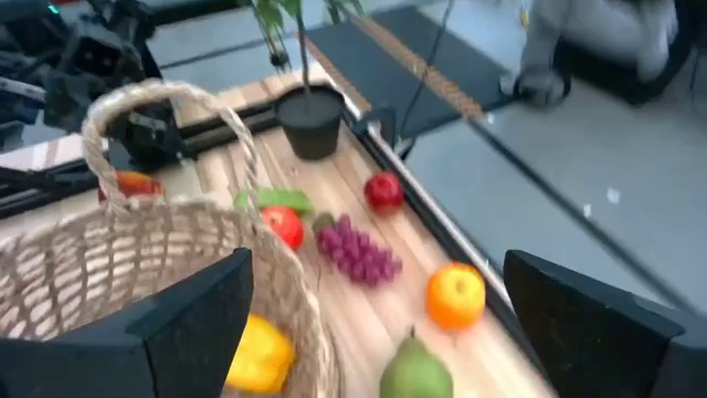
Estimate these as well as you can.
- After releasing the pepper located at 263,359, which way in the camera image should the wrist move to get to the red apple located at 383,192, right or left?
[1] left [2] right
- [2]
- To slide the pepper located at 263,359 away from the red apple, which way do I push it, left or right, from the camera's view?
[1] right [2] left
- [2]
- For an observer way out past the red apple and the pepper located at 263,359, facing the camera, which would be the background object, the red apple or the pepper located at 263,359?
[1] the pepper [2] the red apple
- [1]
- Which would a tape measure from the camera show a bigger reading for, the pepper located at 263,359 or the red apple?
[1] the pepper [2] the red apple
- [2]
